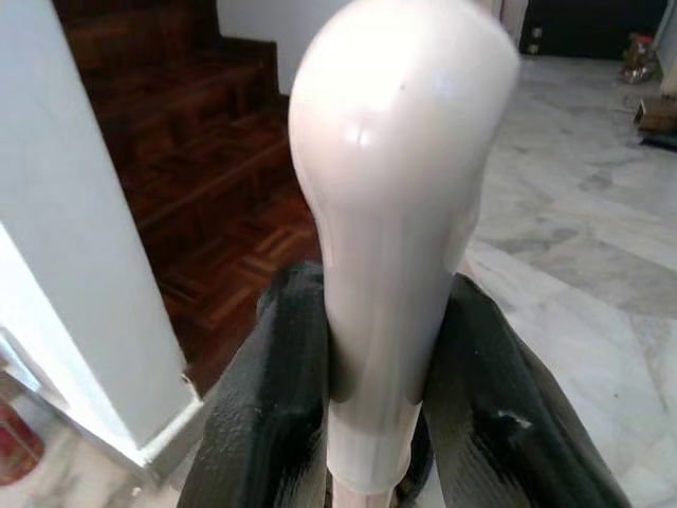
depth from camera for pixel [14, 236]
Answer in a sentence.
From the viewpoint of this photo, pixel [14, 236] is 49.0 cm away.
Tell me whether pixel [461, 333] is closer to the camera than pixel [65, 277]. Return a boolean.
True
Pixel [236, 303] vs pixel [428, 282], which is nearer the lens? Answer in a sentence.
Depth-wise, of pixel [236, 303] and pixel [428, 282], the nearer is pixel [428, 282].
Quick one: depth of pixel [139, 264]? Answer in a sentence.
From the lens, pixel [139, 264] is about 65.9 cm away.
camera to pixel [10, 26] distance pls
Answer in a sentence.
The distance from the camera to pixel [10, 26] is 42.8 cm.
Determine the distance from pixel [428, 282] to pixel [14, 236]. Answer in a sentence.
The direct distance between pixel [428, 282] and pixel [14, 236] works out to 58.0 cm.
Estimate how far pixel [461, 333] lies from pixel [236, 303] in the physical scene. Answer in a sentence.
The vector from pixel [236, 303] to pixel [461, 333] has a length of 95.0 cm.
